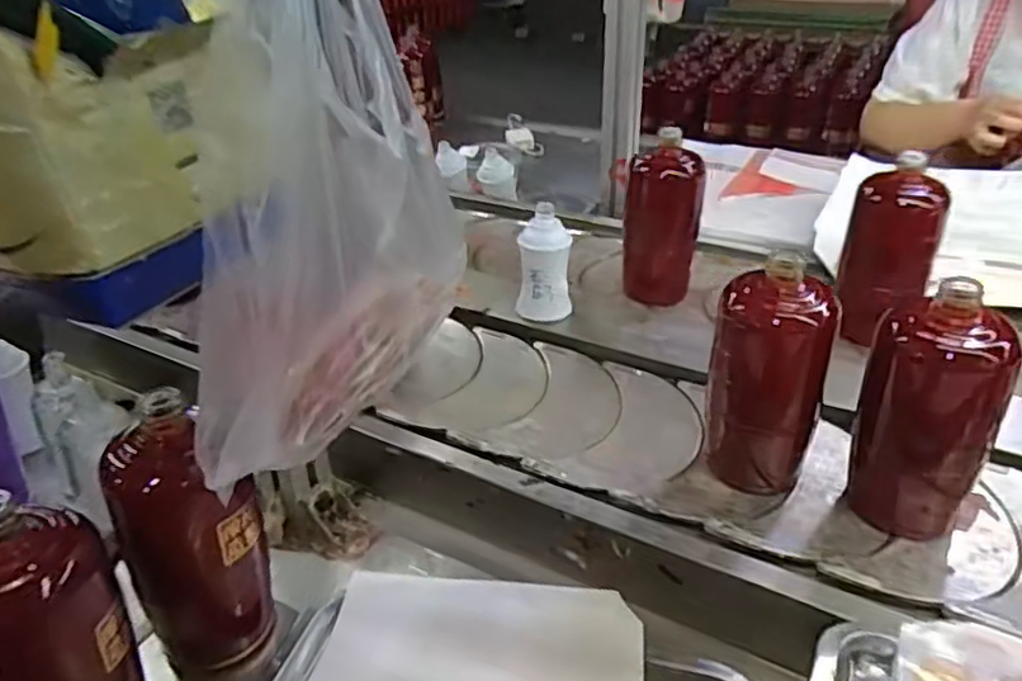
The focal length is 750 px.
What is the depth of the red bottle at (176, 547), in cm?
45.9
